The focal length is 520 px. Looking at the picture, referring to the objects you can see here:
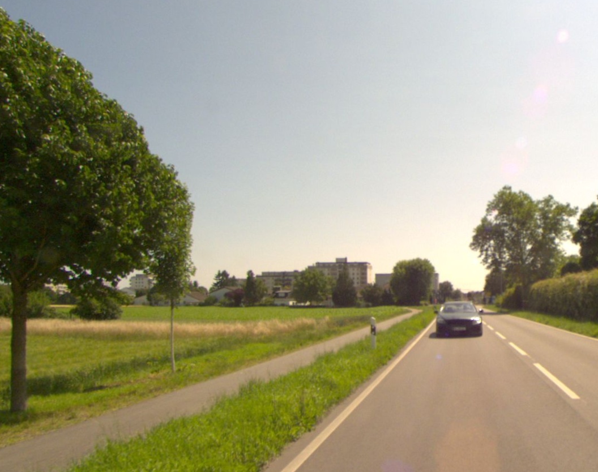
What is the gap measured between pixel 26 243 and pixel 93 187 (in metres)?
1.64

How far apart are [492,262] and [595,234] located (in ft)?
57.6

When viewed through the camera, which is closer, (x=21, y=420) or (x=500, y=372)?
(x=500, y=372)

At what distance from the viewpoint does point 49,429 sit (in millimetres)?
11354

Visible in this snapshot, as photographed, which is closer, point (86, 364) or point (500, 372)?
point (500, 372)

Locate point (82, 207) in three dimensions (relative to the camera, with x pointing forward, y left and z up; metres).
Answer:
(11.88, 3.83, 0.45)

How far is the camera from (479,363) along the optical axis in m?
12.0

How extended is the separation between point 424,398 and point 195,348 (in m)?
18.5

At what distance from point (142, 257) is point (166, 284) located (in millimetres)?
5339

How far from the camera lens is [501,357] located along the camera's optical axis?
41.9 ft

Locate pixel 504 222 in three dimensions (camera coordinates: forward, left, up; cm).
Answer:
(5617, -2356, 193)

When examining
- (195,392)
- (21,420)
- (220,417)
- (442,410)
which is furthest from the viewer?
(195,392)

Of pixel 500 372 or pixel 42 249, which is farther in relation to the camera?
pixel 42 249

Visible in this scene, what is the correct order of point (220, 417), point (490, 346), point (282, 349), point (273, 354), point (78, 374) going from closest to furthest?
point (220, 417) → point (490, 346) → point (78, 374) → point (273, 354) → point (282, 349)

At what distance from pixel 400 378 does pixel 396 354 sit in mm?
4002

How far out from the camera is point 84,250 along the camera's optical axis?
11.9 meters

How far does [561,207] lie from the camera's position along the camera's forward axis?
53.7 meters

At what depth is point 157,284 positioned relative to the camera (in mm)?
19398

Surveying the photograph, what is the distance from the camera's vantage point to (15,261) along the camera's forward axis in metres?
11.2

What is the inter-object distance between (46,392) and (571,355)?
15213 millimetres

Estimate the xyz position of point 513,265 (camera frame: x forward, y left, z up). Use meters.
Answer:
(53.89, -23.99, -2.85)

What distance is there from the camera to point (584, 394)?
24.1 ft

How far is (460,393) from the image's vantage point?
8254 millimetres
